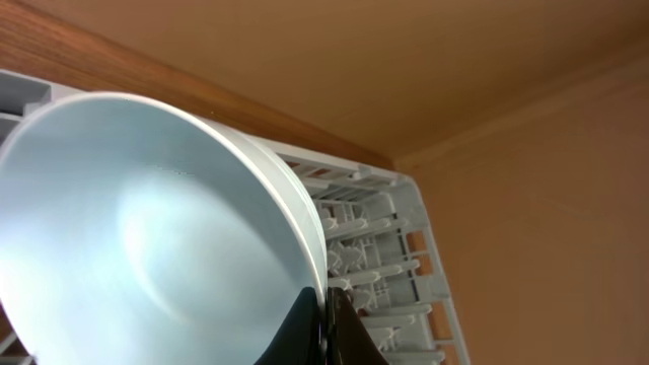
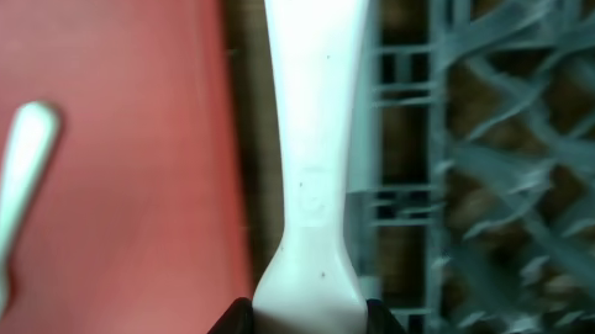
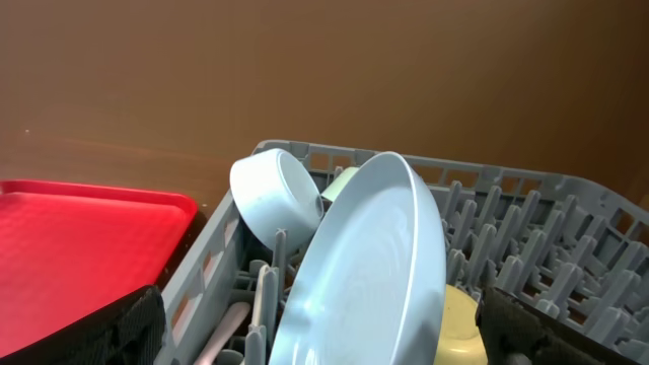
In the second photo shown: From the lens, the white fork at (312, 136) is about 7.9 cm away.
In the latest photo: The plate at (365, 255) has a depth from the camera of 22.5 cm.
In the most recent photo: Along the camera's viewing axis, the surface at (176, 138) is 62.6 cm out.
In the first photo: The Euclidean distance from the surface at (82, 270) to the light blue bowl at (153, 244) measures 2.6 cm.
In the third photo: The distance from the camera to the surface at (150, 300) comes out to 8.7 cm.
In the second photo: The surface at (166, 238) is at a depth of 24.5 cm.
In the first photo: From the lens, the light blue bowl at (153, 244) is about 14.0 cm away.
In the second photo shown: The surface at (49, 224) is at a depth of 25.0 cm.
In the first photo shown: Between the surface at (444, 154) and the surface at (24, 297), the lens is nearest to the surface at (24, 297).
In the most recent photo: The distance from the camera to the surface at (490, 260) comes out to 39.0 cm.
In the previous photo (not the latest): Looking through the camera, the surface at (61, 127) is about 23.9 cm away.
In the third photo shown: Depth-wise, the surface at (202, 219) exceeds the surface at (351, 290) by 21.6 cm.
